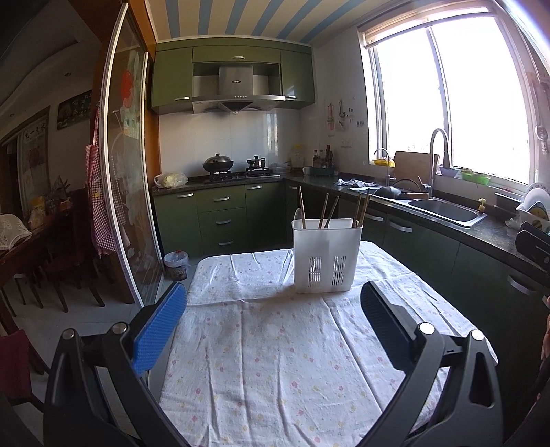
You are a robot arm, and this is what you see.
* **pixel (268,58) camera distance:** 176.3 cm.
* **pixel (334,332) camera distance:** 33.9 cm.
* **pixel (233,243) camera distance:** 211.6 cm.
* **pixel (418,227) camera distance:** 71.9 cm.
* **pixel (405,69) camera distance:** 108.5 cm.
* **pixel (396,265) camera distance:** 53.5 cm.
